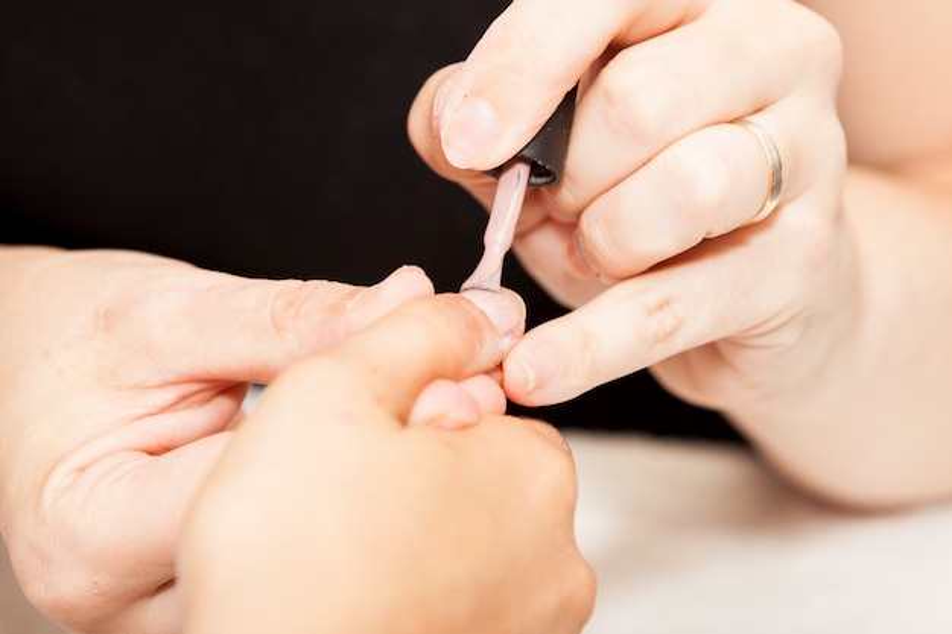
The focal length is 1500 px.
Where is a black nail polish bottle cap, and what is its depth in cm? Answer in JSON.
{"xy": [549, 145], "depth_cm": 30.0}
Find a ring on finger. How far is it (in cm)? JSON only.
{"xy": [770, 169], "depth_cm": 30.2}
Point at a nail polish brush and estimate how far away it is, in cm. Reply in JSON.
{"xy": [514, 190], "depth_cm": 30.1}
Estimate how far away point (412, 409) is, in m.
0.248
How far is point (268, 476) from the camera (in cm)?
22.6
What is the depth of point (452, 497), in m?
0.236
